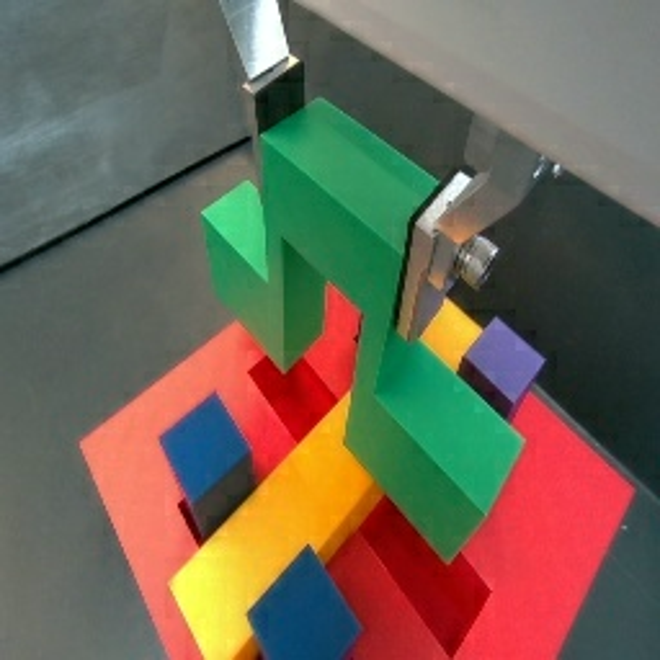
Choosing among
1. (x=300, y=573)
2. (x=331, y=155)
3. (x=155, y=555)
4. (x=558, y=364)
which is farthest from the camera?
(x=558, y=364)

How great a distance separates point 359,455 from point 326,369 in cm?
9.0

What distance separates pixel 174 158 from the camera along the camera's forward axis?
445 millimetres

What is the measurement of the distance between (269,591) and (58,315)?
0.306m

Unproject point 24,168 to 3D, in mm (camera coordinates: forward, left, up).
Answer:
(380, 285, 115)

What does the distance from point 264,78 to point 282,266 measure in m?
0.051

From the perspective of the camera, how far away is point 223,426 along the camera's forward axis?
0.180 metres

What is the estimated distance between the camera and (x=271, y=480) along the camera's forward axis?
0.645 feet

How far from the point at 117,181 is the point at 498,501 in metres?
0.413

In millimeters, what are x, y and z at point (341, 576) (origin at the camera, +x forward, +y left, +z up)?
(203, -10, -94)

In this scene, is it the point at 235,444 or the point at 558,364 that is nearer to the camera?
the point at 235,444

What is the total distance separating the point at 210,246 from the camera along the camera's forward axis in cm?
19.8

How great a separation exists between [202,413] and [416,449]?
0.097 meters

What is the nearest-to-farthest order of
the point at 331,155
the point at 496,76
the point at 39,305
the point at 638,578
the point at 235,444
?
the point at 496,76 → the point at 331,155 → the point at 235,444 → the point at 638,578 → the point at 39,305

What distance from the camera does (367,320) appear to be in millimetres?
132

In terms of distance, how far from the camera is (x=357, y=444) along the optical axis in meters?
0.177

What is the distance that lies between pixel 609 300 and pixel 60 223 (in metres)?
0.474

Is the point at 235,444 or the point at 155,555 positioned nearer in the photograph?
the point at 235,444

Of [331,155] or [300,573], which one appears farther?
[300,573]

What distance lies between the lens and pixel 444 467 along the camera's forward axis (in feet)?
0.451

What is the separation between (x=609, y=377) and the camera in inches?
11.25

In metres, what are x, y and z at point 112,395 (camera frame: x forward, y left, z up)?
(0.312, 0.164, -0.039)

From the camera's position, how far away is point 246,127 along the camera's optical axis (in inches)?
19.18
